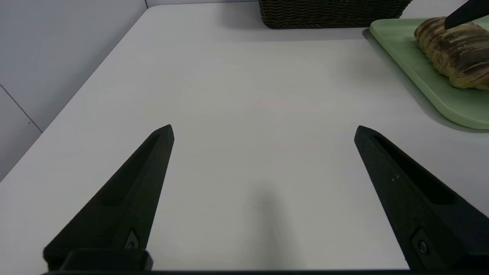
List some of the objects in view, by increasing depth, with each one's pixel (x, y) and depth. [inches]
1. green tray: [469, 108], 10.3 in
2. brown bread loaf: [460, 53], 11.1 in

